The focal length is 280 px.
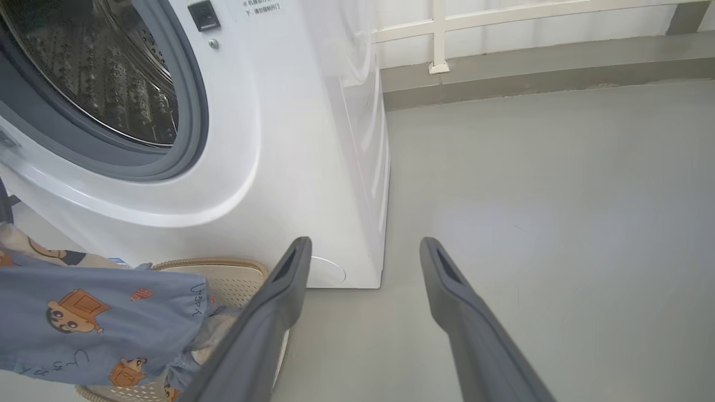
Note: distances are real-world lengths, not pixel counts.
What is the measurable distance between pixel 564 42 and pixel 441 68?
1.616 ft

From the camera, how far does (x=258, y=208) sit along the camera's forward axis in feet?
1.239

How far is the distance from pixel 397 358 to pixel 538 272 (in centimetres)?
28.5

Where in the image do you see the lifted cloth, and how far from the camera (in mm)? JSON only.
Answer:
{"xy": [101, 318], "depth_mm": 268}

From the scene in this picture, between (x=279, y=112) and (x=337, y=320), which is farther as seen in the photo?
(x=337, y=320)

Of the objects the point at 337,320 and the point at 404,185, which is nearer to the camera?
the point at 337,320

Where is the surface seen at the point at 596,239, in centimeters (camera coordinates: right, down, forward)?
(44.0, 7.5, 49.5)

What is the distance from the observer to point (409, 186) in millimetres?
705

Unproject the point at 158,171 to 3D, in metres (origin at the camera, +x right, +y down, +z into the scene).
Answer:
(-0.275, -0.038, 0.376)

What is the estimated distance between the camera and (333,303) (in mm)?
518

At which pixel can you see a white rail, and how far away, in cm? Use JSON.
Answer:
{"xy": [514, 15], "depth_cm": 84.0}

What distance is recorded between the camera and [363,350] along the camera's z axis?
445 millimetres

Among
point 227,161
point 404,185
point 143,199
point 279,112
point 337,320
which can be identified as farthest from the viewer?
point 404,185

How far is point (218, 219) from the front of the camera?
0.405m

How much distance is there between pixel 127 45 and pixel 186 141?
1.411ft

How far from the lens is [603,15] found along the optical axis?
0.910 m

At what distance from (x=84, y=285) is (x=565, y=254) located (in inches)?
26.71

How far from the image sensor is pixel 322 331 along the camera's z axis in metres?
0.483

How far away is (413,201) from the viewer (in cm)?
66.2
